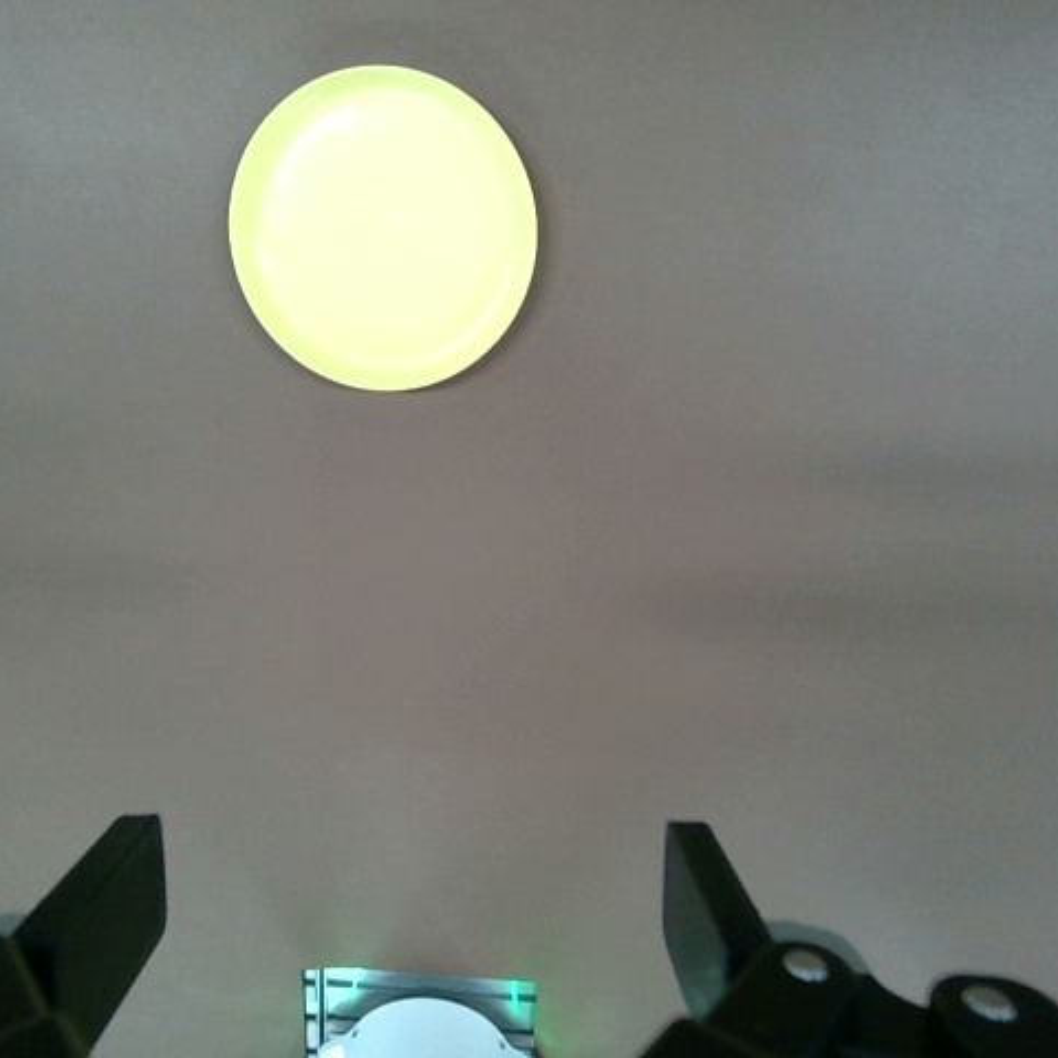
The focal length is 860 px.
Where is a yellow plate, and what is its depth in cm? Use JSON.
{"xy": [382, 214], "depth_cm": 51.6}
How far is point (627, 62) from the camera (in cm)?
48.8
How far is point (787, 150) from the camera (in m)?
0.499
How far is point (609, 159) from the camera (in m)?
0.505
